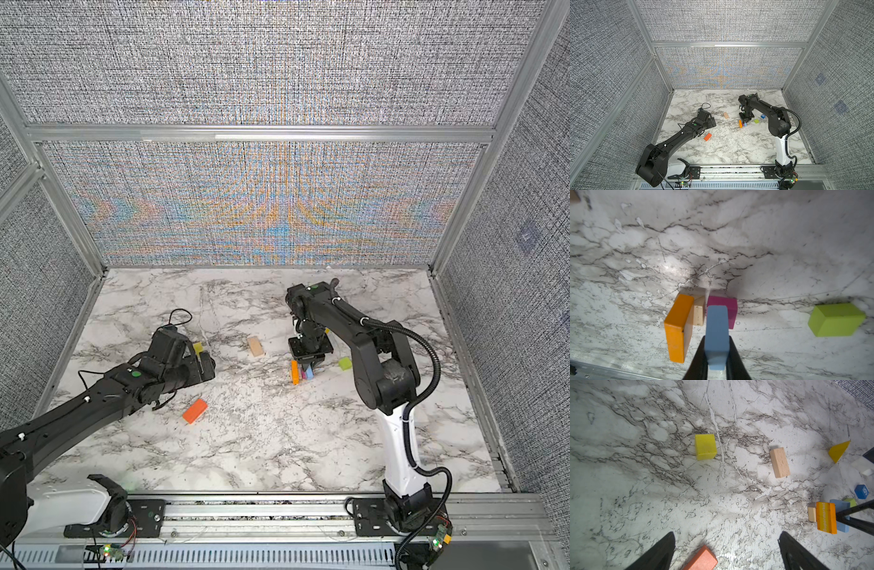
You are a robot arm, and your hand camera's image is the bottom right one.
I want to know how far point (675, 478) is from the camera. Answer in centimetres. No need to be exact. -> about 17 cm
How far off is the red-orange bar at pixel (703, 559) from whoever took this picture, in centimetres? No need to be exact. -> about 16 cm
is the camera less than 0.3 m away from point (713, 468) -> yes
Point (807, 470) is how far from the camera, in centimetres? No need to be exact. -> about 27 cm
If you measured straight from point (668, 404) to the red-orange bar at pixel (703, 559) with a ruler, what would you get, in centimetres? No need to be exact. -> about 24 cm
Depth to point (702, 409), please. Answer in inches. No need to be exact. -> about 8 in
